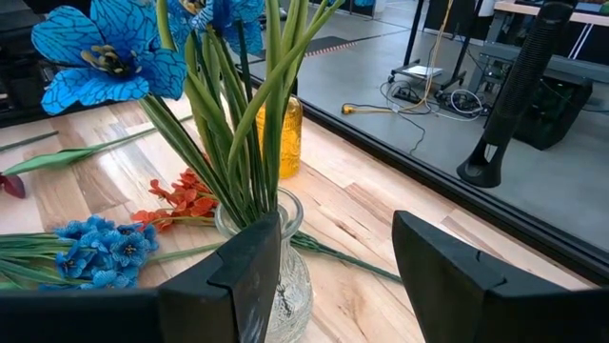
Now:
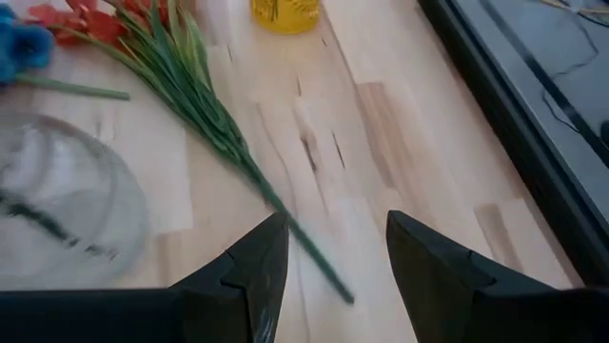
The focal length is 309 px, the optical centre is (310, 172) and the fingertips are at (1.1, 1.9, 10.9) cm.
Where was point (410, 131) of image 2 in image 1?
[386, 200]
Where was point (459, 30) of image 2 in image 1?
[369, 141]
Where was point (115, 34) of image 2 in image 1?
[210, 208]
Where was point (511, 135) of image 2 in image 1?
[430, 181]
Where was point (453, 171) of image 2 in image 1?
[418, 210]
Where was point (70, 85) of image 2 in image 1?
[183, 251]
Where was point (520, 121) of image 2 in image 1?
[429, 172]
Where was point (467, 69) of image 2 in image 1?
[387, 159]
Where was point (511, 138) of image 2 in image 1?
[431, 183]
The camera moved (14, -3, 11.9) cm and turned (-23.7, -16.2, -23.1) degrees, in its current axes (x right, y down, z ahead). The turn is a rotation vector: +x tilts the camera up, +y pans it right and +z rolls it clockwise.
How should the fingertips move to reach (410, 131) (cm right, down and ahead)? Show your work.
In image 1: (386, 200)
Lens distortion: small
Corrected for the turn = (386, 200) rotated by (23.7, 16.2, 23.1) degrees = (498, 120)
Disparity in x = 498 - 410 = 88 px
Pixels from centre = 498 - 310 = 188 px
Depth = (focal length * move right - pixels from centre * move ahead) / disparity = (309 * 14 - 188 * 11.9) / 88 = (4326 - 2237.2) / 88 = 2088.8 / 88 = 23.7 cm
Right of the camera = (x - centre x) * depth / focal length = (410 - 310) * 23.7 / 309 = 7.7 cm
Down from the camera = (y - centre y) * depth / focal length = (131 - 172) * 23.7 / 309 = -3.1 cm
From the fingertips = (right, down, depth) - fingertips = (7.7, -3.1, 23.7) - (1.1, 1.9, 10.9) = (6.6, -5.0, 12.8) cm
Between the fingers? no
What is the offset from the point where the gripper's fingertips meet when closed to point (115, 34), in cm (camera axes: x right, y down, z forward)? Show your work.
In image 1: (210, 208)
Lens distortion: small
Corrected for the turn = (210, 208) rotated by (23.7, 16.2, 23.1) degrees = (317, 56)
Disparity in x = 317 - 115 = 202 px
Pixels from centre = 317 - 310 = 7 px
Depth = (focal length * move right - pixels from centre * move ahead) / disparity = (309 * 14 - 7 * 11.9) / 202 = (4326 - 83.3) / 202 = 4242.7 / 202 = 21.0 cm
Right of the camera ~ -13.4 cm
Down from the camera ~ -9.5 cm
From the fingertips = (right, down, depth) - fingertips = (-13.4, -9.5, 21.0) - (1.1, 1.9, 10.9) = (-14.5, -11.4, 10.1) cm
Between the fingers? no
